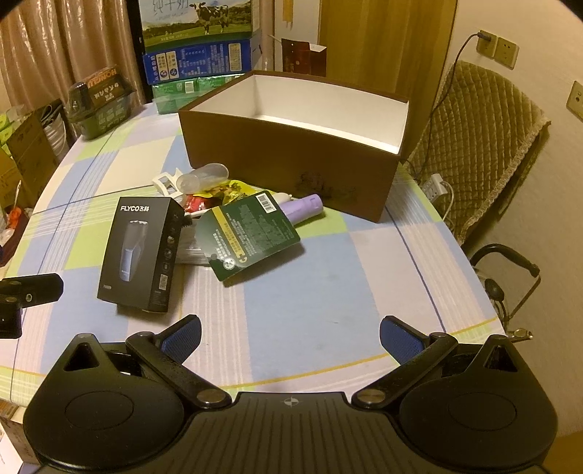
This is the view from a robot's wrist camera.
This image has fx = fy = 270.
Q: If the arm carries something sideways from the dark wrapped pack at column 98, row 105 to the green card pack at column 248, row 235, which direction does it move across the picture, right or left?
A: right
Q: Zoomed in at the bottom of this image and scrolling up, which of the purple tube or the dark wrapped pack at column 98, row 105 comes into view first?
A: the purple tube
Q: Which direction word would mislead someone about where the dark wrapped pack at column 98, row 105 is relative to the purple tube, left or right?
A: right
